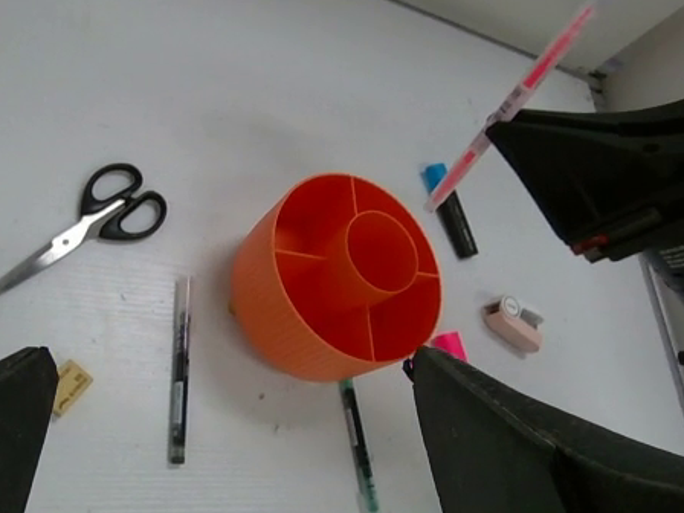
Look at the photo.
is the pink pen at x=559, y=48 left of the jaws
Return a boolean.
false
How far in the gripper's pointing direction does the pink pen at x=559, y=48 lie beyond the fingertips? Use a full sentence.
Projected onto the approach axis, the distance from the fingertips to the pink pen at x=559, y=48 comes to 20.6 centimetres.
